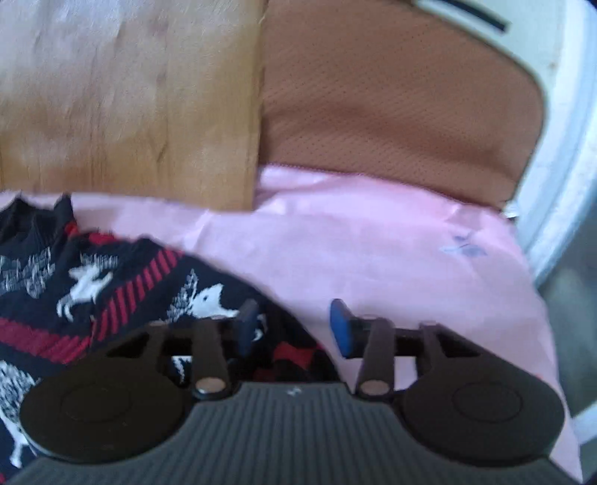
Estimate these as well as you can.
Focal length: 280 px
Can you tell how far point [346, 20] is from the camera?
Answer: Its depth is about 190 mm.
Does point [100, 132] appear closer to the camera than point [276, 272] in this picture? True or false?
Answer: false
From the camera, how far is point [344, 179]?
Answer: Approximately 259 mm.
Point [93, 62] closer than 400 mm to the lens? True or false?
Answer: true
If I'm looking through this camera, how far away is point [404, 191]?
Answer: 263 mm, roughly.
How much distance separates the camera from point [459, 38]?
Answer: Somewhere near 198 mm.
